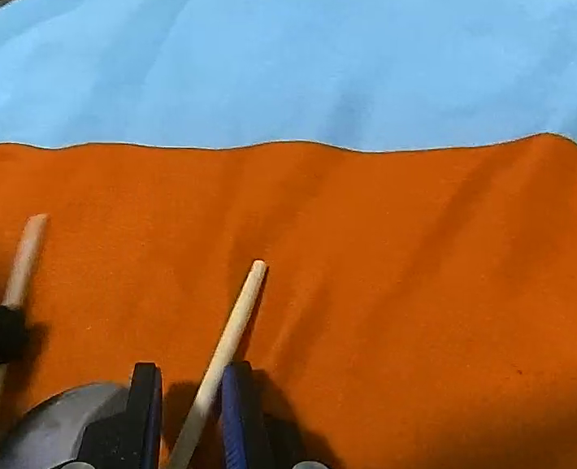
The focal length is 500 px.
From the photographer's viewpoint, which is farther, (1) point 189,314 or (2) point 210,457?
(1) point 189,314

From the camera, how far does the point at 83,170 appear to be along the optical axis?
180mm

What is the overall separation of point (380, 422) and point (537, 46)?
13.3 centimetres

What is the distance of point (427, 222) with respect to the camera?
0.13m

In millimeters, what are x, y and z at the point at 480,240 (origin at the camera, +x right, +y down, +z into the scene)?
(51, 1, 126)

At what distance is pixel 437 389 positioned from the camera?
0.360 feet

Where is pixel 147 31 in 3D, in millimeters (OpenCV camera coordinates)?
(-63, -97, 216)

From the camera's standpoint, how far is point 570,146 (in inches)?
5.14

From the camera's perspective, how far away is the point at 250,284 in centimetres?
13.5

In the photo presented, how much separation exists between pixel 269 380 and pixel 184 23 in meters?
0.17

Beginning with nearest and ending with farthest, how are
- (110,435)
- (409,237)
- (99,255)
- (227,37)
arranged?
(110,435), (409,237), (99,255), (227,37)

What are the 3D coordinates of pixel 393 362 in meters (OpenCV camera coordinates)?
(0.026, 0.030, 0.116)

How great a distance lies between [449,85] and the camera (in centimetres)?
15.4

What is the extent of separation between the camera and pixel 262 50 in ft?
0.61

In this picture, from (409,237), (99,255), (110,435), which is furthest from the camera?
(99,255)

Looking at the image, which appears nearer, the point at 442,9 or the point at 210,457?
the point at 210,457

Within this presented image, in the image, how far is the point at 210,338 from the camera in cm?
13.1

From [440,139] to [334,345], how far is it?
7.0 cm

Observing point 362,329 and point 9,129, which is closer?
point 362,329

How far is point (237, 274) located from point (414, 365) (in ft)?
0.18

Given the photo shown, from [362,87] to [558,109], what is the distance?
2.62 inches

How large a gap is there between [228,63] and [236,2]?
0.135ft

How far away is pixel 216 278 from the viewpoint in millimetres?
141
